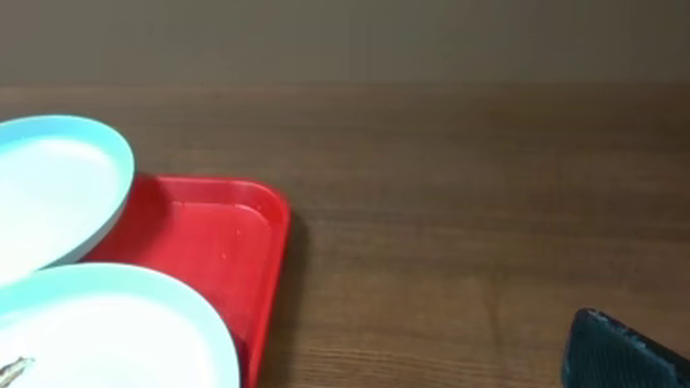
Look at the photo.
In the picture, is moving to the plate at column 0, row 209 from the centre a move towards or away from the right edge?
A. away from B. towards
A. away from
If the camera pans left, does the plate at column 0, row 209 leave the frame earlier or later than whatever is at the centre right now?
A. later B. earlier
A. later
